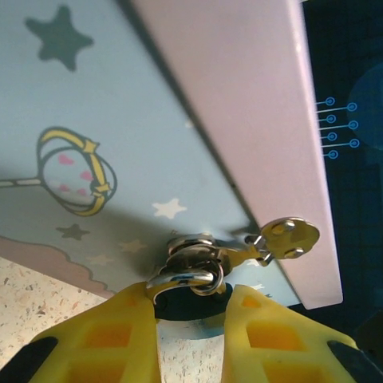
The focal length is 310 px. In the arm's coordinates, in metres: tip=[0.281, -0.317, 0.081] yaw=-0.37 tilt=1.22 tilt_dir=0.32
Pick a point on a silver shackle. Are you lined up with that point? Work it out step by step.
Silver shackle: pixel (187, 273)
Going straight down, the gripper lands at: (34, 288)
Offset right in the picture ≈ -0.018 m, after correcting for the viewing angle (in raw pixels, the point is right of the landing spot)
Offset up in the picture ≈ 0.011 m
Picture right, in the arm's axes = (cos(yaw), sin(yaw)) = (cos(-0.37), sin(-0.37)) = (0.932, -0.362)
Picture up, in the arm's axes = (-sin(yaw), cos(yaw)) = (0.362, 0.932)
Move = offset right · picture right + offset up · picture up = -0.018 · (0.932, -0.362) + 0.011 · (0.362, 0.932) = (-0.013, 0.017) m
Goal = tip + move = (0.281, -0.317) + (-0.013, 0.017) = (0.268, -0.300) m
Length of the move = √((-0.013)² + 0.017²) = 0.021 m
Lined up (within 0.02 m)? 0.021 ≥ 0.02, so no
